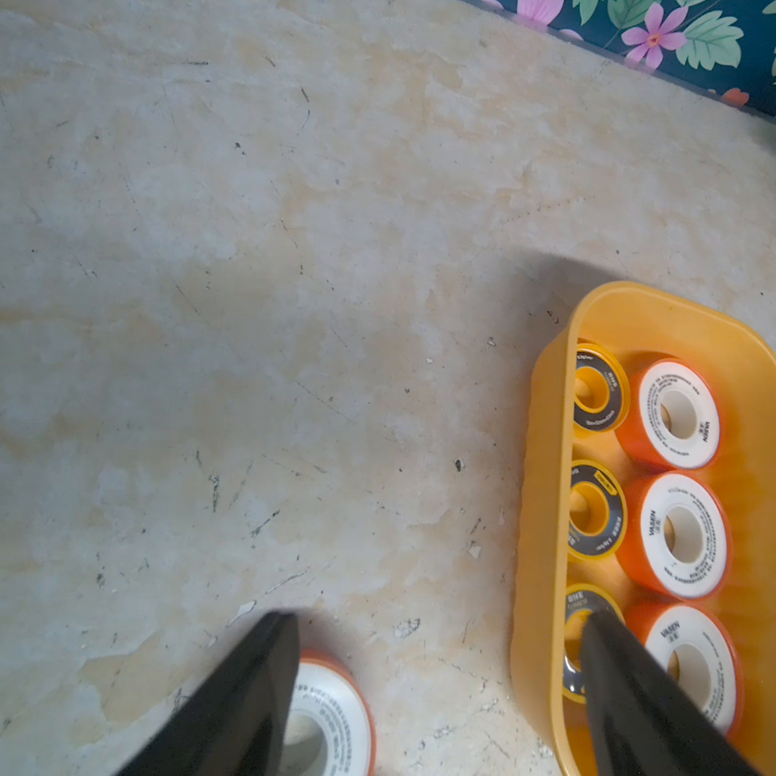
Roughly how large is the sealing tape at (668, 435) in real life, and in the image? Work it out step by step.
Actual span ≈ 6.7 cm
Edge pixels: (658, 467), (689, 368)
Span in the image = sqrt((689 - 658)^2 + (467 - 368)^2) = 104 px
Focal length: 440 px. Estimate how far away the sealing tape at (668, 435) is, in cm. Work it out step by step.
Distance = focal length * actual span / span in the image = 440 * 6.7 / 104 = 28.3 cm
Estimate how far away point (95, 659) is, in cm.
18.9
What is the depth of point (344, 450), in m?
0.24
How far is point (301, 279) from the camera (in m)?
0.26
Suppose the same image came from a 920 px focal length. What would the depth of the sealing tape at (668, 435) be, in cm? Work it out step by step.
Distance = focal length * actual span / span in the image = 920 * 6.7 / 104 = 59.3 cm
